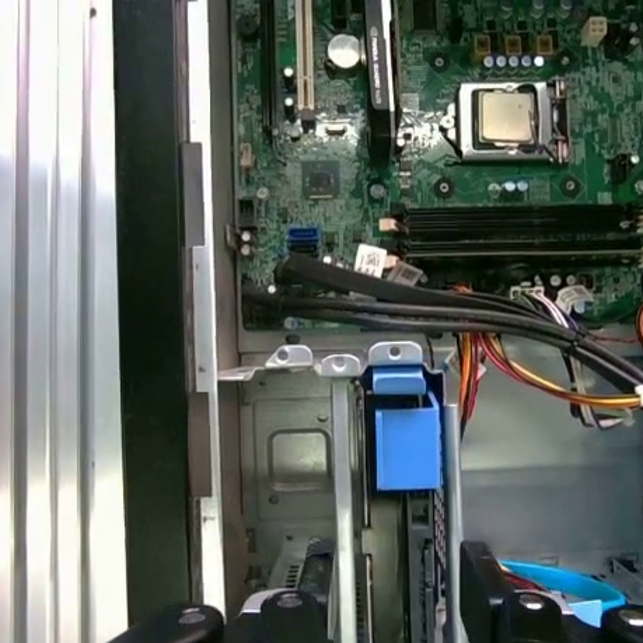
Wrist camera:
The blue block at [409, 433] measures 2.1 cm across.
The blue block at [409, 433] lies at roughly 17.8 cm from the camera.
